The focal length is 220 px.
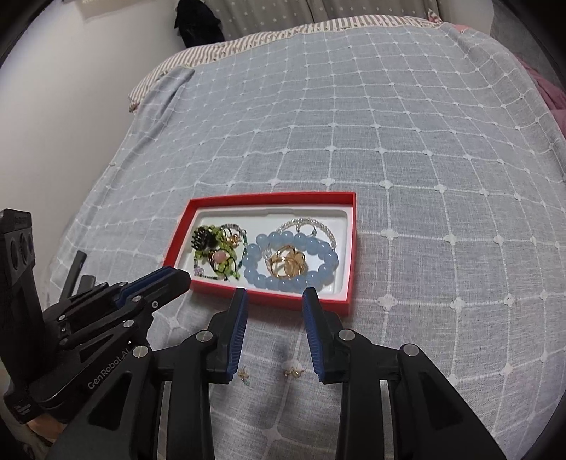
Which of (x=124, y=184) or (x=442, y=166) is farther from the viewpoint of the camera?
(x=124, y=184)

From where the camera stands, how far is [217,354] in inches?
2.67

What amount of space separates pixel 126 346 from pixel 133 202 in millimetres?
436

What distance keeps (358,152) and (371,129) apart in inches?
2.77

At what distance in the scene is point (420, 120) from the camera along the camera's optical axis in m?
0.280

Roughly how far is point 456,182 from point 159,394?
32.9 centimetres

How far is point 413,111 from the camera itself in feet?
0.981

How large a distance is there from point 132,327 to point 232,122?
0.480 m

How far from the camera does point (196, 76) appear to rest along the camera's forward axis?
2.207ft

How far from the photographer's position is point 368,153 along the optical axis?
26.9cm

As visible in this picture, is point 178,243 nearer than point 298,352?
No

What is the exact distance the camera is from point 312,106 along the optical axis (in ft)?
1.274

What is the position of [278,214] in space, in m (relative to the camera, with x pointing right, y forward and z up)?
(0.001, 0.208, 0.023)

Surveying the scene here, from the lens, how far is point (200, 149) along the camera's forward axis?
425 mm

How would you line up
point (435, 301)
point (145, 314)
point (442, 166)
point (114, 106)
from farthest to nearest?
point (114, 106)
point (442, 166)
point (435, 301)
point (145, 314)

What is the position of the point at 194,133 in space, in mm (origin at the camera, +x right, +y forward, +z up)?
(-220, 499, 278)

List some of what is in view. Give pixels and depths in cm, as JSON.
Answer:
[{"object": "bed", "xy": [389, 142], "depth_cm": 27.0}]

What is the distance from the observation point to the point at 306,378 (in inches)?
6.12
